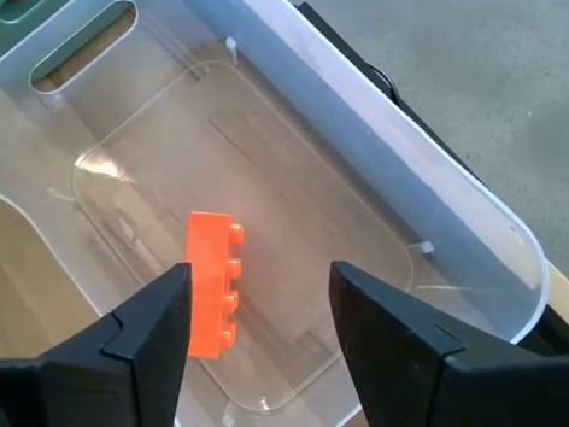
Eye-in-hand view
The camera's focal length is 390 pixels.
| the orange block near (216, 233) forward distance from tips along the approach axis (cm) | 6.9 |
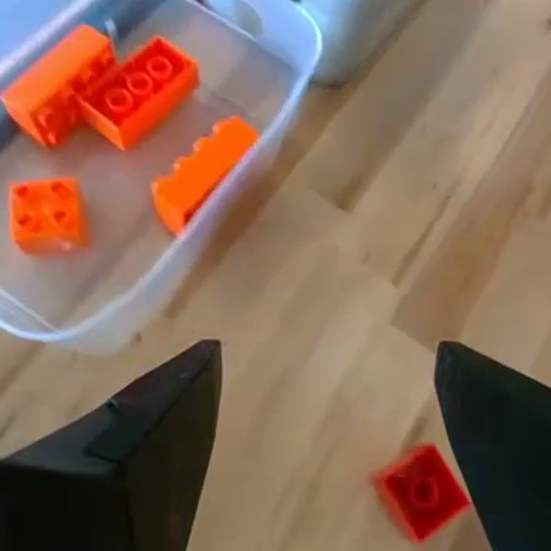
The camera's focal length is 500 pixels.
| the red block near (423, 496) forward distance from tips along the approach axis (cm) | 8.8 |
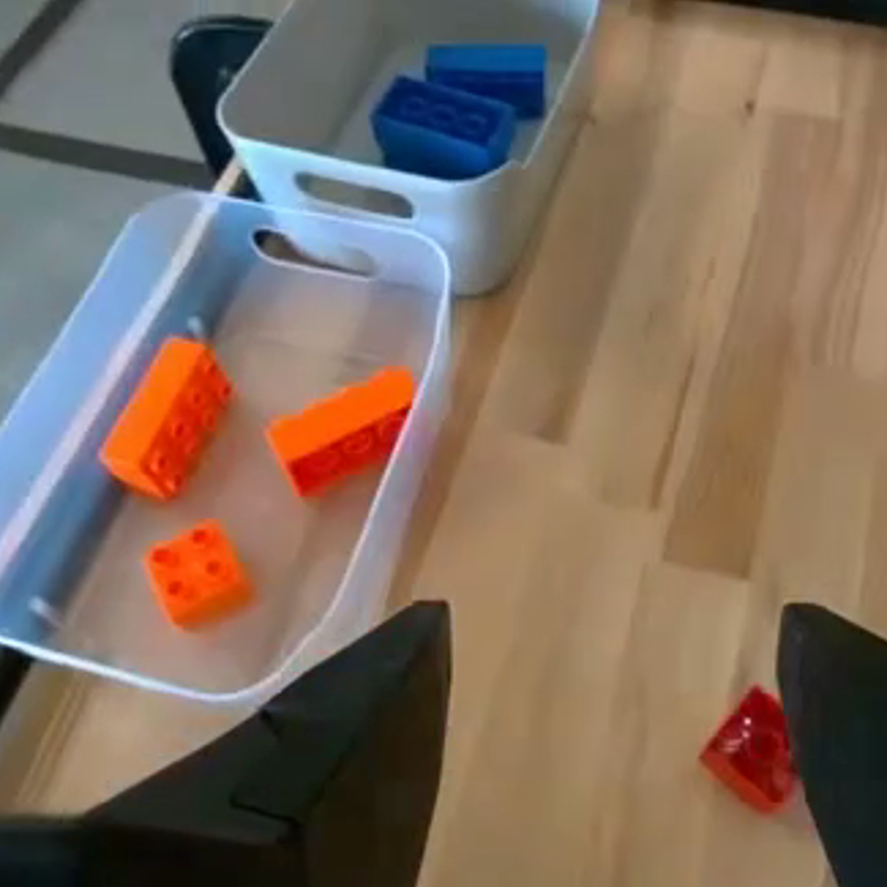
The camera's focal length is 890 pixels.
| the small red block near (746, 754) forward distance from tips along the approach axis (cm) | 16.9 |
